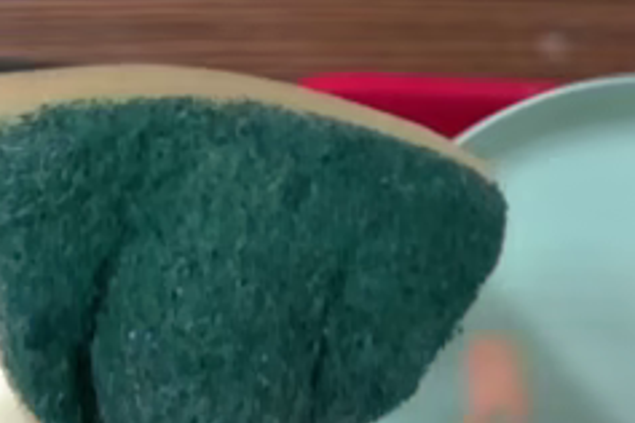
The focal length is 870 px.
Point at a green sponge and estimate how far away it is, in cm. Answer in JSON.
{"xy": [239, 247], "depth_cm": 8.0}
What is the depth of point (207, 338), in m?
0.08
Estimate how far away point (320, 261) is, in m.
0.08
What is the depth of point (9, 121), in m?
0.08
